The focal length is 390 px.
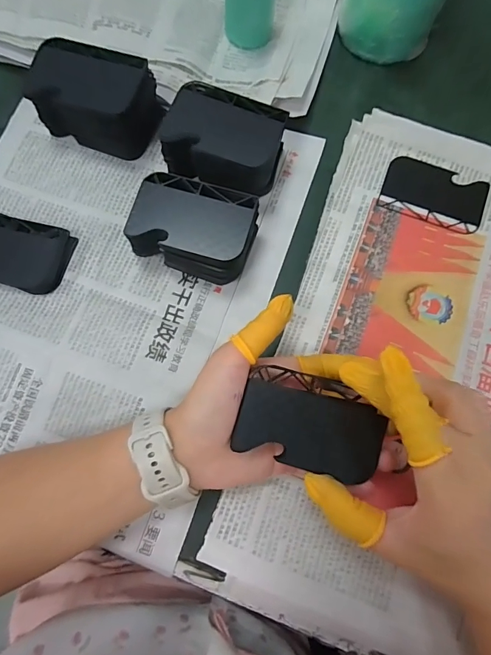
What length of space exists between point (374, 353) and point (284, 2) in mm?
335

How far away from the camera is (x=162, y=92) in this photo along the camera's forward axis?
1.072ft

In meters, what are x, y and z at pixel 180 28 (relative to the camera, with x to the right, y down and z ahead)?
(-0.057, -0.265, 0.346)

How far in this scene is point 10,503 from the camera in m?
0.228

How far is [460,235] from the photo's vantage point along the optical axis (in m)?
0.314

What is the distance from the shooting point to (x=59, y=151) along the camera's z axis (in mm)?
338

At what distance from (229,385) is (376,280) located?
0.154 m

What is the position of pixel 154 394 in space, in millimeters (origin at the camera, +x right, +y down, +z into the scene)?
(-68, 50, 291)

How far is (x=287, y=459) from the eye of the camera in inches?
9.12

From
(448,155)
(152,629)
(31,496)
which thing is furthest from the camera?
(448,155)

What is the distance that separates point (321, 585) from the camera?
0.833 ft

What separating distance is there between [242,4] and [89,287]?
0.269 metres

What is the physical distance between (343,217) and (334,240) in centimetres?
2.1

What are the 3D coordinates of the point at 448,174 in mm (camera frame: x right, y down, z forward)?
(171, -129, 328)

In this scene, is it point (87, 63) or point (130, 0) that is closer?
point (87, 63)

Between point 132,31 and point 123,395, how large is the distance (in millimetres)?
312

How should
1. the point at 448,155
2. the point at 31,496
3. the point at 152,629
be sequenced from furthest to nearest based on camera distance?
the point at 448,155
the point at 152,629
the point at 31,496

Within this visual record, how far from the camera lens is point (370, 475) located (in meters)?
0.228

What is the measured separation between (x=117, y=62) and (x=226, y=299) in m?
0.194

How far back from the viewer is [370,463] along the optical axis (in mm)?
229

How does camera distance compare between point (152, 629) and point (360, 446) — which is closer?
point (360, 446)

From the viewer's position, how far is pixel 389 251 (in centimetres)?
30.9

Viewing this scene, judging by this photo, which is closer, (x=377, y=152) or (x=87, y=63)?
(x=87, y=63)
